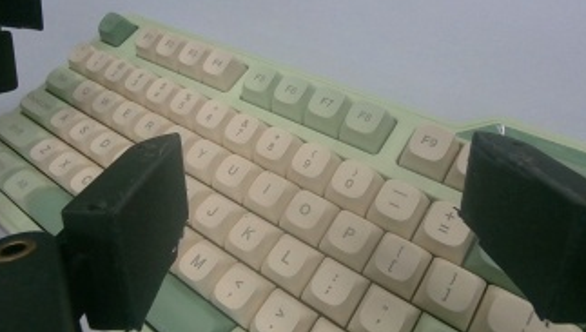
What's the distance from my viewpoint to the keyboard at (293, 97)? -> 17.5 centimeters.
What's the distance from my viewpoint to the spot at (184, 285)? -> 14.7 centimeters.
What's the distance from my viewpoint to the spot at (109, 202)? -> 6.9 centimeters.
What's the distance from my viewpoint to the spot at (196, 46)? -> 20.8 centimeters.
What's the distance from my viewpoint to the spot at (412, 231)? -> 13.7 centimeters.
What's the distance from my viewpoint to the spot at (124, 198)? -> 7.0 centimeters.
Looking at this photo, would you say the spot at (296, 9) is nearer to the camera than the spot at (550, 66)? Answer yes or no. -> No.
